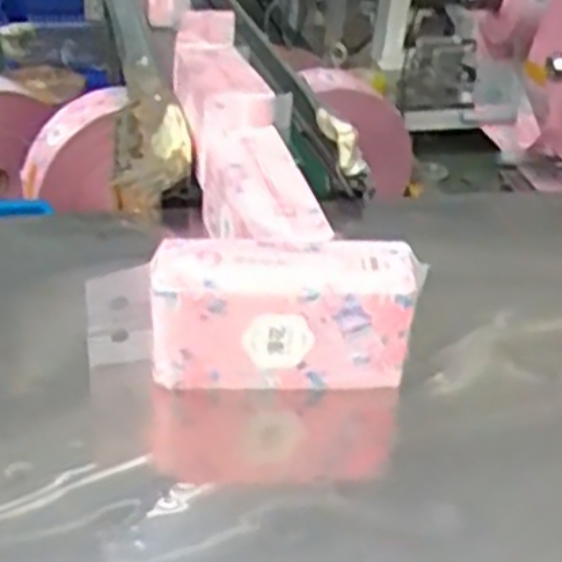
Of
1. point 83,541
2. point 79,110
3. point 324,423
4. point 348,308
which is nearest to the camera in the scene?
point 83,541

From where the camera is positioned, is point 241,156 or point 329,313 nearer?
point 329,313

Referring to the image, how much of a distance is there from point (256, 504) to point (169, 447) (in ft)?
0.70

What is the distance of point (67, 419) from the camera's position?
3.289ft

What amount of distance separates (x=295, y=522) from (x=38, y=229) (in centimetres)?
63.7

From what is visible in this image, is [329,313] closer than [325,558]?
No

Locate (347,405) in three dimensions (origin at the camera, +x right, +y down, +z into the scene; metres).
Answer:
(0.072, 0.136, 1.013)

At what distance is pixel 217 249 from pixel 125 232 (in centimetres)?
35.0

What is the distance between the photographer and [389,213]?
1.40 m

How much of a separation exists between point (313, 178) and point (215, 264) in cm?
55.9

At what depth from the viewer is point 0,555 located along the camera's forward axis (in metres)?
0.77

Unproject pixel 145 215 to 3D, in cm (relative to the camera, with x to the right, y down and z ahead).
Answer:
(-19.0, -9.1, 130.3)

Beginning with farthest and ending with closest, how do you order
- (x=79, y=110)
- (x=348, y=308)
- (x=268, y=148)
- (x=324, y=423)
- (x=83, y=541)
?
1. (x=79, y=110)
2. (x=268, y=148)
3. (x=324, y=423)
4. (x=348, y=308)
5. (x=83, y=541)

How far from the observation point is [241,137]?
3.788 feet

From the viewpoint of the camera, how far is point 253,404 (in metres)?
1.00

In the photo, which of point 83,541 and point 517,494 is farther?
point 517,494

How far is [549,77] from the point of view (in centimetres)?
256.9

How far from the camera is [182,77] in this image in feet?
4.71

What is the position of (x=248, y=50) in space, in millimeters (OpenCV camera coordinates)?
(-53, -372, 1513)

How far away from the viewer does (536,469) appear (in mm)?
965

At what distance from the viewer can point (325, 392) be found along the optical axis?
1008 millimetres

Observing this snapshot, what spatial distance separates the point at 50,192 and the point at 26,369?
1.65 metres

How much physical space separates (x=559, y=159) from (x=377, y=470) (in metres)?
1.98
